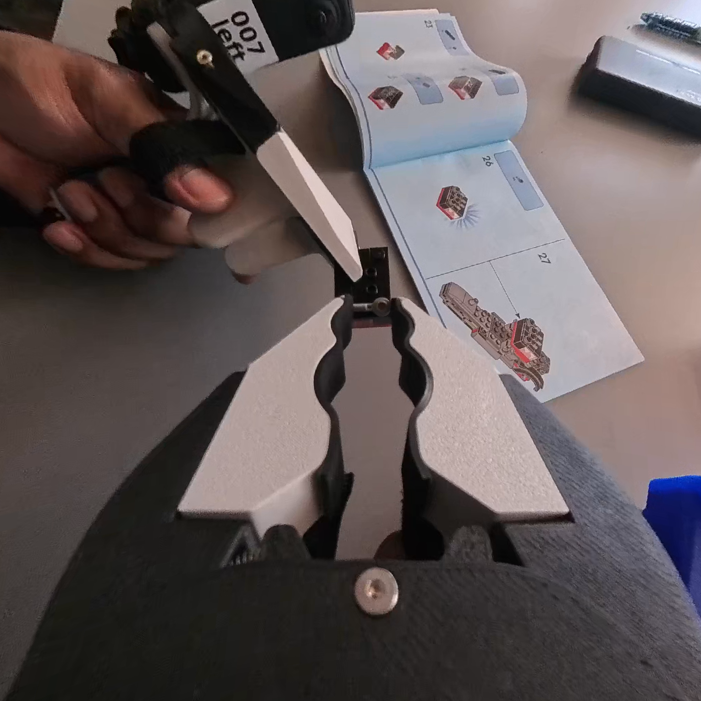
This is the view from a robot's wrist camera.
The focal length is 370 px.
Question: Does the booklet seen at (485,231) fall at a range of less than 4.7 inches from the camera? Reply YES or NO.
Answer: NO

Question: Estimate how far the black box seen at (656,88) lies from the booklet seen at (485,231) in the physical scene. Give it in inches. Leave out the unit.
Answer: 8.4

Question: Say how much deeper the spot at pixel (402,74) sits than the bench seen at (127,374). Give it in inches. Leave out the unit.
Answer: 2.9

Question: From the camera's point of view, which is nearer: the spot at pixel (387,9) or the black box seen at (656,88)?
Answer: black box seen at (656,88)

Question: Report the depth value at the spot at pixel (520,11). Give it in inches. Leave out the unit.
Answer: 13.5

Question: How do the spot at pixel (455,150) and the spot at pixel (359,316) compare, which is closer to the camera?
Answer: spot at pixel (359,316)

